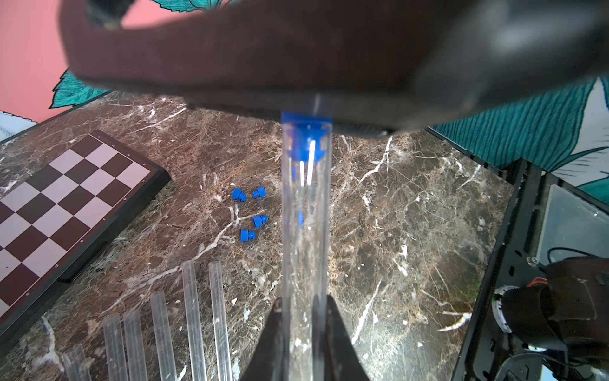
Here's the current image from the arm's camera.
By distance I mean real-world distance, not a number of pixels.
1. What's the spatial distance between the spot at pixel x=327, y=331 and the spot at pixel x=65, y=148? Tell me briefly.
20.0 inches
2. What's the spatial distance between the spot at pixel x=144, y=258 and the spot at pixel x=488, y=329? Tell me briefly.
18.6 inches
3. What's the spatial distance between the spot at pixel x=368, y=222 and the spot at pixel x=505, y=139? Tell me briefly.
14.0 inches
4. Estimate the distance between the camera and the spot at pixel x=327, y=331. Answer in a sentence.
It's about 2.6 inches away.
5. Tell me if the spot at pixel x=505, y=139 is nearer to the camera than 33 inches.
yes
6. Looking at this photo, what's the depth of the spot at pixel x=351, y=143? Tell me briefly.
Close to 16.7 inches.
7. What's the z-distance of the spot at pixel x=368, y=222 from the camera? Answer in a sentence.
That's 13.7 inches.
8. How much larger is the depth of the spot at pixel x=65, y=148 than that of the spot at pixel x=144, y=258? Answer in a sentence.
My estimate is 2.6 inches.
